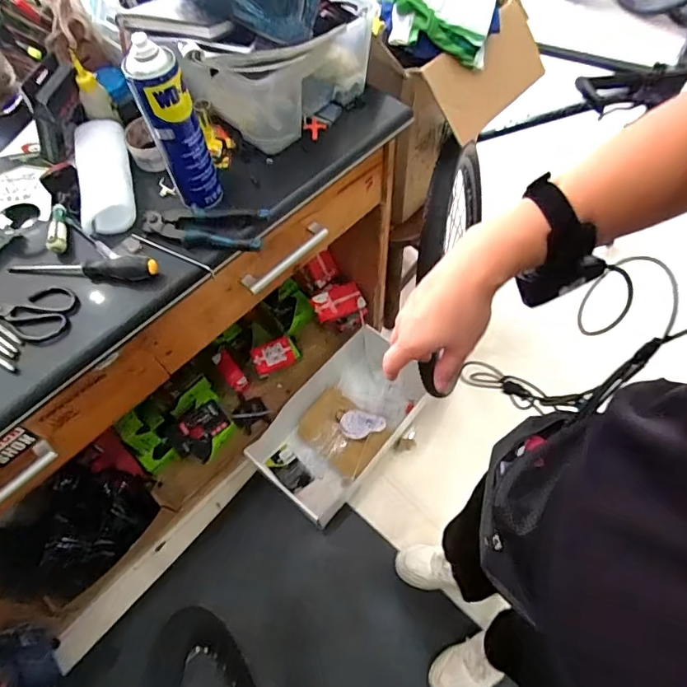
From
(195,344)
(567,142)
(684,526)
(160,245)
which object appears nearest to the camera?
(684,526)

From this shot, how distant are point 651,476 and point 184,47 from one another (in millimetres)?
732

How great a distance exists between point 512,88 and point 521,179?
0.756m

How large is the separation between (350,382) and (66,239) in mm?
925

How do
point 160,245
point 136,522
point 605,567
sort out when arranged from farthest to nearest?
point 136,522 → point 160,245 → point 605,567

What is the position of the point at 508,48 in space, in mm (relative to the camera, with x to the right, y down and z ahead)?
(360, -644, 1054)

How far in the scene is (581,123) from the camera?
60.76 inches

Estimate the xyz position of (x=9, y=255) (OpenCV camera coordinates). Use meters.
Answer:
(-0.515, -0.135, 0.745)

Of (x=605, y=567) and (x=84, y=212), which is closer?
(x=605, y=567)

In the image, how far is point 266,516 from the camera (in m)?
1.360

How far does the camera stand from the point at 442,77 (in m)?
0.970

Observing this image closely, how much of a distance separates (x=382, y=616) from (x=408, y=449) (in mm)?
447

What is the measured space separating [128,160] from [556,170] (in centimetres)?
150.5

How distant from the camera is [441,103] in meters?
0.989

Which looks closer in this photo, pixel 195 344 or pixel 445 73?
pixel 195 344

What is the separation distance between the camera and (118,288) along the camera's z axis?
2.260ft

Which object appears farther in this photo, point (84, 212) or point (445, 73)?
point (445, 73)

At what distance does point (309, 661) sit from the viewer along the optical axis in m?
1.238

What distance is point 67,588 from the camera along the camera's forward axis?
1114 mm

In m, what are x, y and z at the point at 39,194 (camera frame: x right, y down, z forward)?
(-0.478, -0.233, 0.758)

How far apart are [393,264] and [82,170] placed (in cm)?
82.8

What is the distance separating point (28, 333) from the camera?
2.155 ft

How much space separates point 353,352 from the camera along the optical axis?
1.468 metres
